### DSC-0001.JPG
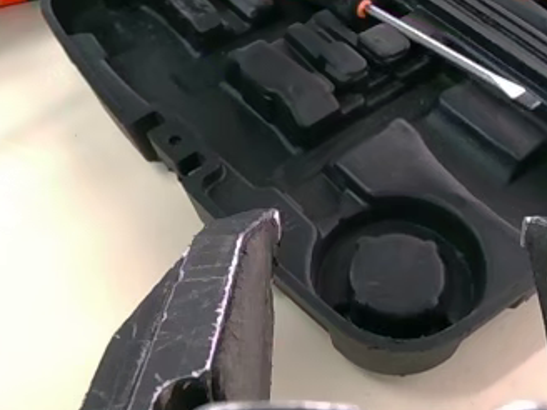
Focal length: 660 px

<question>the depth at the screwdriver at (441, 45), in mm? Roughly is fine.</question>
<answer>274</answer>
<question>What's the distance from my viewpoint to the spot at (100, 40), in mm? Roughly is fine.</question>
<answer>309</answer>
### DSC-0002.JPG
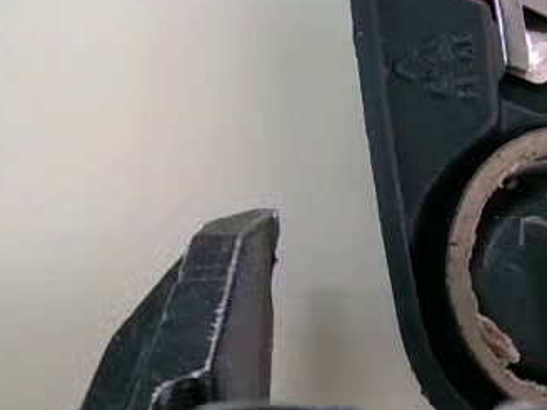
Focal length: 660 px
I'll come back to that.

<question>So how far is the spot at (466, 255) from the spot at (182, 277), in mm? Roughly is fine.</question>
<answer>53</answer>
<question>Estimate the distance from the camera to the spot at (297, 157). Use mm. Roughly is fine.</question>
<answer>138</answer>
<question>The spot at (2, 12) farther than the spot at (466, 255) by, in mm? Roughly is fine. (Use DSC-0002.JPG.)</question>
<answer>39</answer>
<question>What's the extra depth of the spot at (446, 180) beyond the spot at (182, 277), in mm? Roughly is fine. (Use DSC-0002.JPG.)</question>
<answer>34</answer>
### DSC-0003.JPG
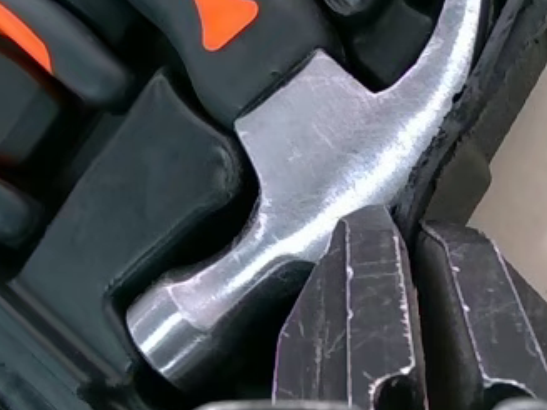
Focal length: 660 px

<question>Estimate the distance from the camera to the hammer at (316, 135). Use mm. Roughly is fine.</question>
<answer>122</answer>
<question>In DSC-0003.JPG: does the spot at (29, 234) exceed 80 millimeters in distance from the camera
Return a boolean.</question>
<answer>true</answer>
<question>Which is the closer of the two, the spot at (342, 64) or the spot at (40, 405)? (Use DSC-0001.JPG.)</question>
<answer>spot at (40, 405)</answer>
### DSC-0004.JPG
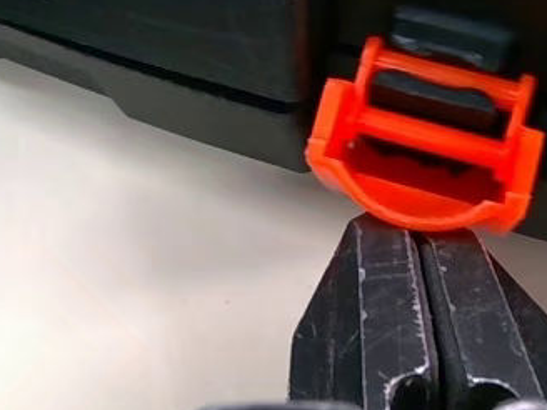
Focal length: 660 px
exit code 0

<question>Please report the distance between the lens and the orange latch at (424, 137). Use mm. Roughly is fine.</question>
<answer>79</answer>
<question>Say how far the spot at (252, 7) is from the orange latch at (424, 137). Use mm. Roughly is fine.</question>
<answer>26</answer>
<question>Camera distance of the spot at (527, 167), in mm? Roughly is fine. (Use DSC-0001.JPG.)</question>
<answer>248</answer>
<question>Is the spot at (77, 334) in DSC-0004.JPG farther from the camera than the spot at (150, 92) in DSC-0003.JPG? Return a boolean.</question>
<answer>false</answer>
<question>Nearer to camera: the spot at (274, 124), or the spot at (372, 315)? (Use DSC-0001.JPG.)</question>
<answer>spot at (372, 315)</answer>
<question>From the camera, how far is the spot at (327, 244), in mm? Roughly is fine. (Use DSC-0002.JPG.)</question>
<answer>133</answer>
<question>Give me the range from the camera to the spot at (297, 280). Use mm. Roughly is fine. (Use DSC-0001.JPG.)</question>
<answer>212</answer>
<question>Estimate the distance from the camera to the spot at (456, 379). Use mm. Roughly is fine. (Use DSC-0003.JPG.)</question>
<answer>66</answer>
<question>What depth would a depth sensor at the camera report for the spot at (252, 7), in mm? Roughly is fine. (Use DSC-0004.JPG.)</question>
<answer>80</answer>
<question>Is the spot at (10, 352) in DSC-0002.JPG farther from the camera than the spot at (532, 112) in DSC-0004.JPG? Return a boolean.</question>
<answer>true</answer>
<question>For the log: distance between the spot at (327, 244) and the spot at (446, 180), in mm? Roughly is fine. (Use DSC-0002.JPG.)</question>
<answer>29</answer>
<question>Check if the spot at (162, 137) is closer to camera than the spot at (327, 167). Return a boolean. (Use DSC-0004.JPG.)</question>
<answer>false</answer>
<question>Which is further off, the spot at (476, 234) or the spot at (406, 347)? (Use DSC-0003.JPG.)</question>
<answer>spot at (476, 234)</answer>
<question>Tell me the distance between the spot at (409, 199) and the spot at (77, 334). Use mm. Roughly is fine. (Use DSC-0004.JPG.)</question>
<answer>65</answer>
